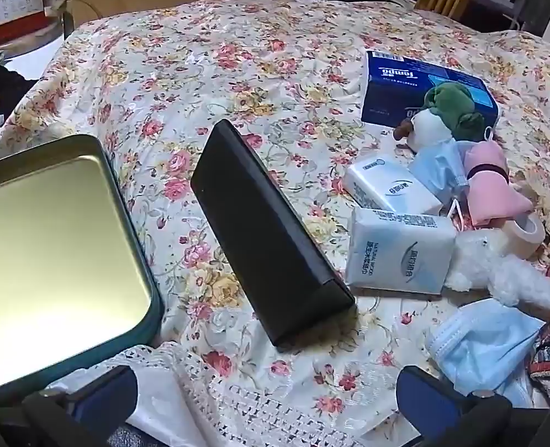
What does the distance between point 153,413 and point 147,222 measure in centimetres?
18.7

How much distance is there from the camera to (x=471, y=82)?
434 millimetres

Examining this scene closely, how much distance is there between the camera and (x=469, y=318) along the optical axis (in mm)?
233

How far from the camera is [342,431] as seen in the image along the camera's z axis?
228 millimetres

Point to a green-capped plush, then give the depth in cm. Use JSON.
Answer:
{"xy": [449, 112], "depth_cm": 36.5}

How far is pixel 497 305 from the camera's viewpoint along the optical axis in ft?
0.793

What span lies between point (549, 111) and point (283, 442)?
641 millimetres

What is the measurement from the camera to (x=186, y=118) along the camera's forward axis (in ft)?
1.376

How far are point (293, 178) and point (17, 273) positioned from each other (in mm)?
283

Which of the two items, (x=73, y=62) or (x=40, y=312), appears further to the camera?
(x=73, y=62)

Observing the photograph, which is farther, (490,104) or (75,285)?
(490,104)

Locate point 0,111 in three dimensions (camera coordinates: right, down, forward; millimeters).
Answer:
(-429, -190, 533)

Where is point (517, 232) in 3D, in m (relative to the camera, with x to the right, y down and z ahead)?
(0.204, 0.003, 0.306)

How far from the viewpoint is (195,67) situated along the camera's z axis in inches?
19.53

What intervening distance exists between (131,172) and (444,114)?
12.31 inches

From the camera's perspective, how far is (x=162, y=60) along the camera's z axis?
520mm

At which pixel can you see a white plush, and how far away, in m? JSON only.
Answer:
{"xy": [508, 274], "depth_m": 0.251}

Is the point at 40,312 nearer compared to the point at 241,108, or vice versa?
the point at 40,312

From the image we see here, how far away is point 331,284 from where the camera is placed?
0.234m

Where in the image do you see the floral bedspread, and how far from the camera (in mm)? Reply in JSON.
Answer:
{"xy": [260, 70], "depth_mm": 490}
